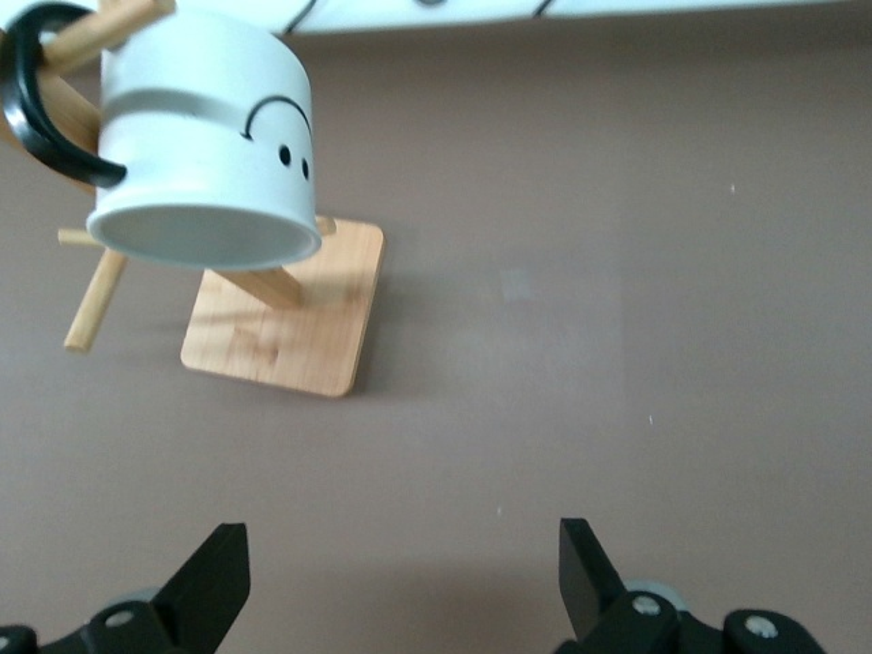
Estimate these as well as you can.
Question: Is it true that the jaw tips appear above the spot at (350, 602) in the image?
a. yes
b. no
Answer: a.

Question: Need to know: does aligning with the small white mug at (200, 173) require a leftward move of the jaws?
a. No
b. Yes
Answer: b.

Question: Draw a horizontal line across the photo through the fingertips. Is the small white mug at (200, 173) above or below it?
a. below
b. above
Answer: b.

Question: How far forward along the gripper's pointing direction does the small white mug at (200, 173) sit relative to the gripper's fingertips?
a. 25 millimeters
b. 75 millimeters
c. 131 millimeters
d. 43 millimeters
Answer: d.

